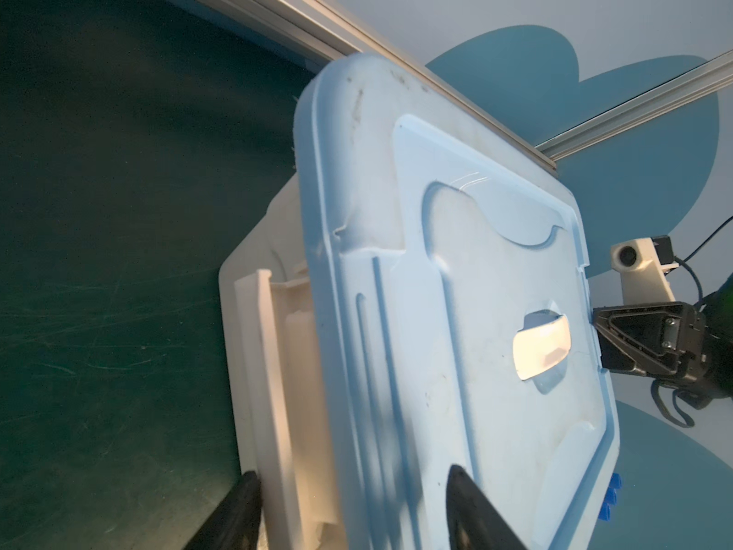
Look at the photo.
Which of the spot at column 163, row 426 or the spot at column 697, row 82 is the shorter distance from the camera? spot at column 163, row 426
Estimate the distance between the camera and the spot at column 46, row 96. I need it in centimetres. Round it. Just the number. 18
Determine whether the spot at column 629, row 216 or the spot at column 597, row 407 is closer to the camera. spot at column 597, row 407
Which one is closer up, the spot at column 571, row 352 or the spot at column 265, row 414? spot at column 265, row 414
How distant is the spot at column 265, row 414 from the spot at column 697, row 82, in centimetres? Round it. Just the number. 74
